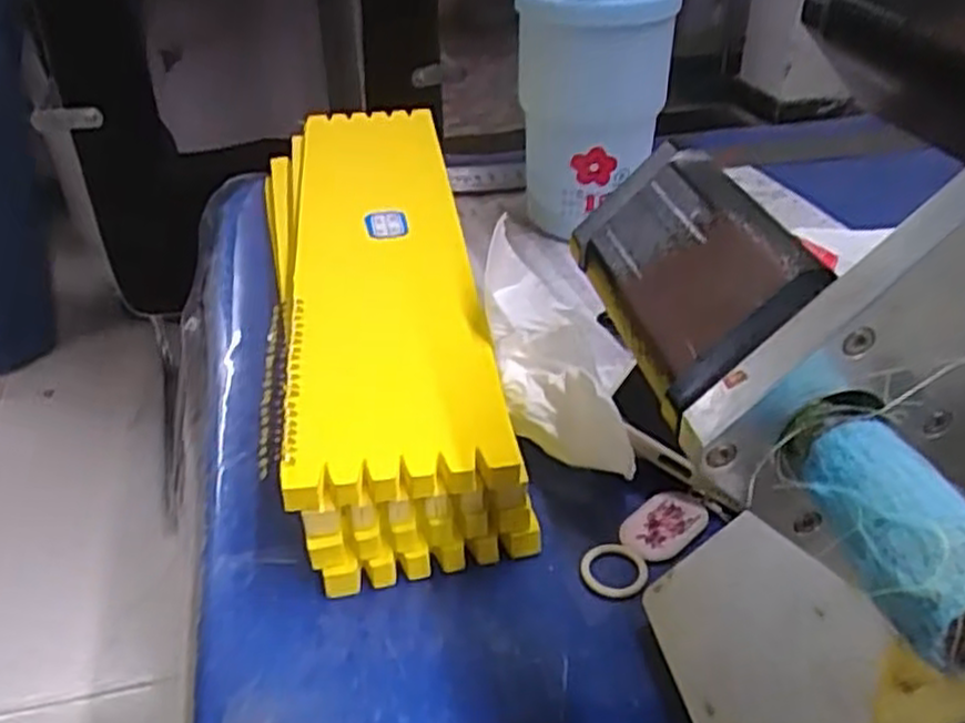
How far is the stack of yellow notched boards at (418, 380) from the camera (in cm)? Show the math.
Opposite edges: (321, 114), (425, 578)
Physical size ≈ 24.0 cm
Size in pixels = √((425 − 321)² + (578 − 114)²) = 476 px
Focal length ≈ 840 px
Depth = focal length × physical size / size in pixels = 840 × 24.0 / 476 = 42.4 cm
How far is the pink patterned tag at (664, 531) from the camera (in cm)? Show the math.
Opposite edges: (637, 555), (697, 498)
Physical size ≈ 3.2 cm
Size in pixels = √((697 − 637)² + (555 − 498)²) = 83 px
Depth = focal length × physical size / size in pixels = 840 × 3.2 / 83 = 32.4 cm
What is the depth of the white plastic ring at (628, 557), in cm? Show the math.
Opposite edges: (579, 571), (648, 571)
Physical size ≈ 2.5 cm
Size in pixels = 648 − 579 = 69 px
Depth = focal length × physical size / size in pixels = 840 × 2.5 / 69 = 30.4 cm
